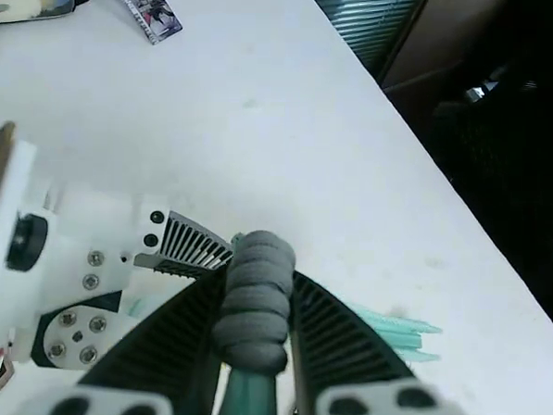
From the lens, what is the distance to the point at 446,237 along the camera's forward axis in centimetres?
49.8

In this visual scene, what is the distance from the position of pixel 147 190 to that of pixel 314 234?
0.575ft

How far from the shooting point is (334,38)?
0.592 meters

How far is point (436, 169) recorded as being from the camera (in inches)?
21.40

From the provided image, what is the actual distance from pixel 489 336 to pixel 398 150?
24.1cm

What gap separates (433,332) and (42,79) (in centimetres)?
47.4

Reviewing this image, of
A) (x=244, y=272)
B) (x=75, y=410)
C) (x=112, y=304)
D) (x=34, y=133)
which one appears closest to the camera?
(x=75, y=410)

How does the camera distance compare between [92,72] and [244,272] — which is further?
[92,72]

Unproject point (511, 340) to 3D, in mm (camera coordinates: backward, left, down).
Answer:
(-464, -261, 148)

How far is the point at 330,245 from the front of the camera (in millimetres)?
444

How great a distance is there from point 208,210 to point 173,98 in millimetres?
138

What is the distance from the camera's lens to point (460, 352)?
43.8 centimetres

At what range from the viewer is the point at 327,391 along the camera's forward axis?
7.9cm

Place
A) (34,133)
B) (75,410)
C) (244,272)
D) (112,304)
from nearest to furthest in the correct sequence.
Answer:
(75,410) < (244,272) < (112,304) < (34,133)

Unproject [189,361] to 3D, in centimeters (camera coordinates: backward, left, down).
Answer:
(-8.9, 1.9, 3.3)

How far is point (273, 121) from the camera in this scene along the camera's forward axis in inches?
19.39

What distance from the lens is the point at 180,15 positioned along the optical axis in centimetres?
51.4

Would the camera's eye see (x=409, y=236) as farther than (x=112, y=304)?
Yes

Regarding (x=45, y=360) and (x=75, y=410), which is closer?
(x=75, y=410)

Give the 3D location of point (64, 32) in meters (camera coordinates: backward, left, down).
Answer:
(-0.449, 0.227, -0.187)

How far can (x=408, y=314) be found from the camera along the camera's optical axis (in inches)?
17.21

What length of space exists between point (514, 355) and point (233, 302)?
0.463 m

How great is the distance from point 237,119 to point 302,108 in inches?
3.49
